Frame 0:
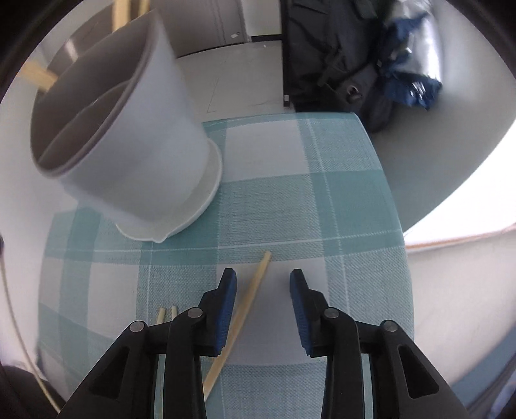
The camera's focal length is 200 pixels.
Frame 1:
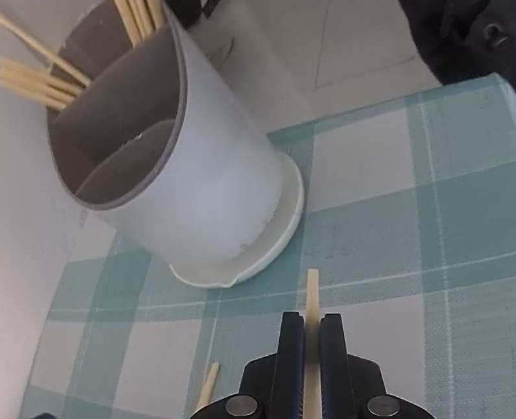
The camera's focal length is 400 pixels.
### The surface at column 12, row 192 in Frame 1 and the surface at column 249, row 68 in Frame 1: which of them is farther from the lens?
surface at column 249, row 68 in Frame 1

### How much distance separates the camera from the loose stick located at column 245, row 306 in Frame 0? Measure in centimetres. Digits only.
12.1

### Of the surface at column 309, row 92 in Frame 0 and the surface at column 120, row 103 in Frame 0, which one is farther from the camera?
surface at column 309, row 92 in Frame 0

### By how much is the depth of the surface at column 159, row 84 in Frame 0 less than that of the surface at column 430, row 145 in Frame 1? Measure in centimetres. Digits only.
17.1

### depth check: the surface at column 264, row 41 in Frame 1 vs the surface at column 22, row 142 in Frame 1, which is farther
surface at column 264, row 41 in Frame 1

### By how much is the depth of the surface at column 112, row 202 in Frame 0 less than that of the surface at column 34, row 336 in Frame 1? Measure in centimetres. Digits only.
88.5

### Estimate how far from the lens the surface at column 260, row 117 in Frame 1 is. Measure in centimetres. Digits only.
116.4

